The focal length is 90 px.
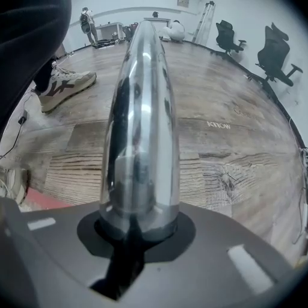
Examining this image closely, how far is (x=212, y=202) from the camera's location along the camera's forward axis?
18.9cm

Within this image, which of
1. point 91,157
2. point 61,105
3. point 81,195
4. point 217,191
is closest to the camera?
point 81,195

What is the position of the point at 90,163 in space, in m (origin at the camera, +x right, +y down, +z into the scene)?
(-0.140, 0.024, 0.172)

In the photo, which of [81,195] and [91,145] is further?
[91,145]

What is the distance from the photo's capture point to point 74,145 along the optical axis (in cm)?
18.1

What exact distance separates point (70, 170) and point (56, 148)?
94 millimetres

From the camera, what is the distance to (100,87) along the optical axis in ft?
0.952

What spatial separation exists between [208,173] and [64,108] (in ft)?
1.776

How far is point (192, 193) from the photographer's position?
0.194 meters

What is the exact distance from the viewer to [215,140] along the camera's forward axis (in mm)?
263

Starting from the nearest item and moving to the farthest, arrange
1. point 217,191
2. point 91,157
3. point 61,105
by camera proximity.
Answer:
point 91,157
point 217,191
point 61,105

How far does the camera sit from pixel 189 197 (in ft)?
0.620

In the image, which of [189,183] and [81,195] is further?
[189,183]

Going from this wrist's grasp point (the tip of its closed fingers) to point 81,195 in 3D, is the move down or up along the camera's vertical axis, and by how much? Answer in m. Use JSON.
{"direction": "down", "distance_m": 0.042}

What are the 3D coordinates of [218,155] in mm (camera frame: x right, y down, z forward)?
(188, 7, 243)

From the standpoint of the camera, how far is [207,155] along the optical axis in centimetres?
23.8

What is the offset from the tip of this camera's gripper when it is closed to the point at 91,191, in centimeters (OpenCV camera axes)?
(-10.2, 2.9, 4.6)

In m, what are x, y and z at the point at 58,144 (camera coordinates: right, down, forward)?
(-0.268, -0.024, 0.173)

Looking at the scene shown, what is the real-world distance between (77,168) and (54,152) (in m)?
0.105

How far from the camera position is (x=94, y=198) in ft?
0.484

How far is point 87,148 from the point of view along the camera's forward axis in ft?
0.602

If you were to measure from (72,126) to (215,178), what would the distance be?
43.1 cm

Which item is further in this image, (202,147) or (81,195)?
(202,147)

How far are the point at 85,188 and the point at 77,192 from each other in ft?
0.075

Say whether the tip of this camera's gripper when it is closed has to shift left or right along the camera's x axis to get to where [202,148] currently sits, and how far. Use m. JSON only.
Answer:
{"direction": "right", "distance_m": 0.162}

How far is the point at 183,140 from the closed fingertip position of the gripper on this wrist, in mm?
195

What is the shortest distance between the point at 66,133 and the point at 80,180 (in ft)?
0.525
